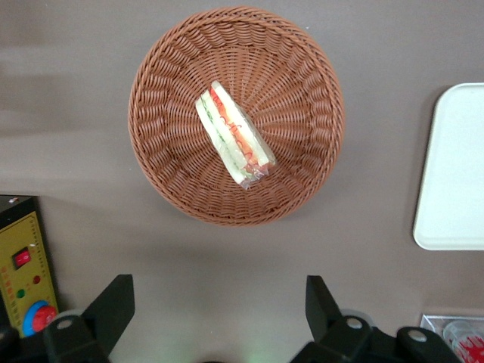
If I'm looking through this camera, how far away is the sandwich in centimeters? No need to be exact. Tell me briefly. I'd estimate 36 centimeters.
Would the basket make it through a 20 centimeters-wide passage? No
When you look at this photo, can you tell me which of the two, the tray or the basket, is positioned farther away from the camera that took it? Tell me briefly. It's the tray.
